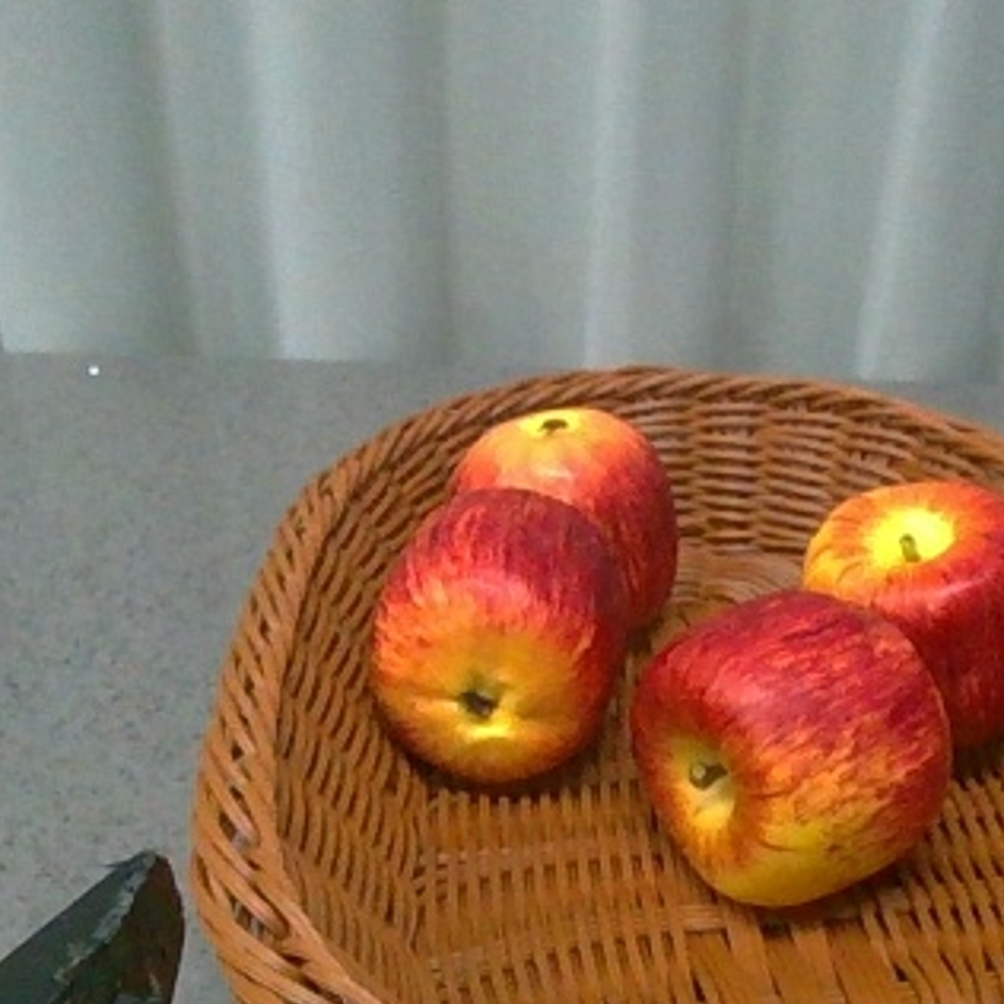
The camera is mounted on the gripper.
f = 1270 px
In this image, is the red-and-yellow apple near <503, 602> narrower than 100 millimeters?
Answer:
Yes
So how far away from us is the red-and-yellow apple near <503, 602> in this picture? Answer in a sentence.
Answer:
As far as I can tell, the red-and-yellow apple near <503, 602> is 300 millimeters from the camera.
